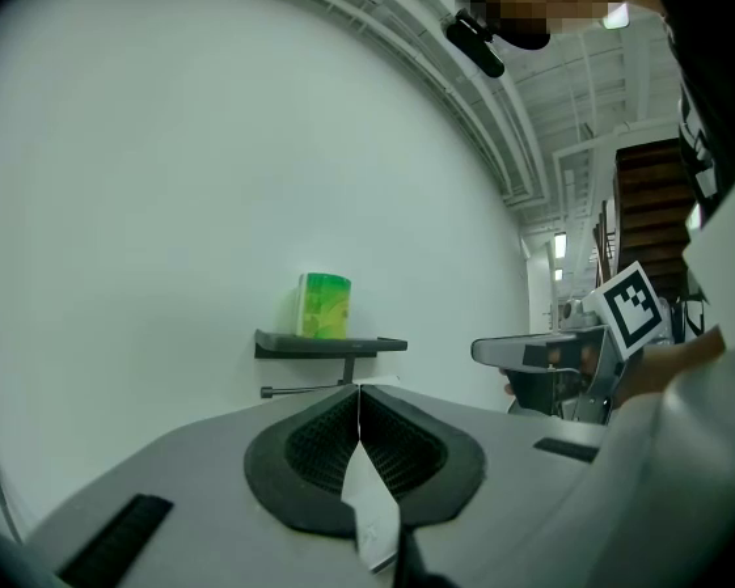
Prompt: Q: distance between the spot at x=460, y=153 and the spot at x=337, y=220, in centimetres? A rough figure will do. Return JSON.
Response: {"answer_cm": 127}

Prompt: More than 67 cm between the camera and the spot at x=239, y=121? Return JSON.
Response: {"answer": false}

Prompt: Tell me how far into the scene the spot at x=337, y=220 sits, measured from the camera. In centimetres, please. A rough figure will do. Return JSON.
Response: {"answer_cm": 43}

